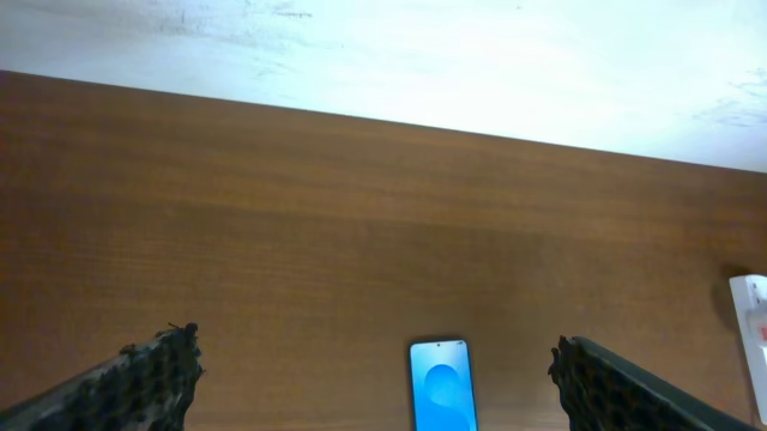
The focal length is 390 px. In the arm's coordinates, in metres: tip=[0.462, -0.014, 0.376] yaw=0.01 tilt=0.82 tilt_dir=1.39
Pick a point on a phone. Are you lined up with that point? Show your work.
Phone: pixel (440, 366)
Where the gripper would land if lowered straight down: (318, 353)
Gap right in the picture: about 0.147 m
Gap up in the picture: about -0.014 m
Picture right, in the arm's axes = (cos(yaw), sin(yaw)) = (cos(0.01), sin(0.01)) = (1.000, 0.010)
Picture up, in the arm's axes = (-sin(yaw), cos(yaw)) = (-0.010, 1.000)
Move = gap right * picture right + gap up * picture up = 0.147 * (1.000, 0.010) + (-0.014) * (-0.010, 1.000) = (0.147, -0.013) m
New position = tip + move = (0.462, -0.014) + (0.147, -0.013) = (0.609, -0.027) m
Distance to move = sqrt(0.147^2 + (-0.013)^2) = 0.148 m
Lined up (within 0.02 m)? 0.148 >= 0.02, so no
